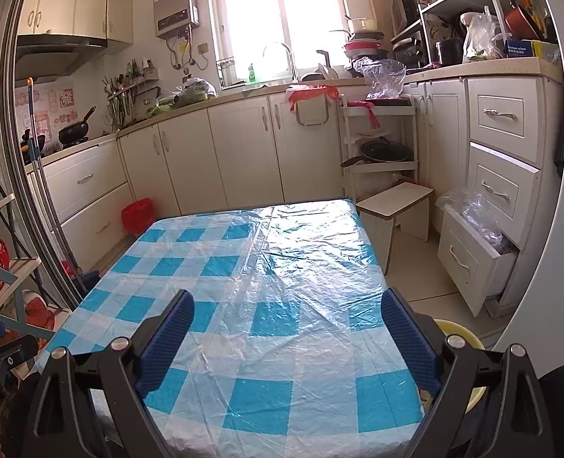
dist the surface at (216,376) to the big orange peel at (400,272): Not found.
closer to viewer the surface at (182,248) vs the surface at (381,342): The surface at (381,342).
small stool pixel: (396,201)
sensor-to-plastic bag at (482,222) distance: 53.6 centimeters.
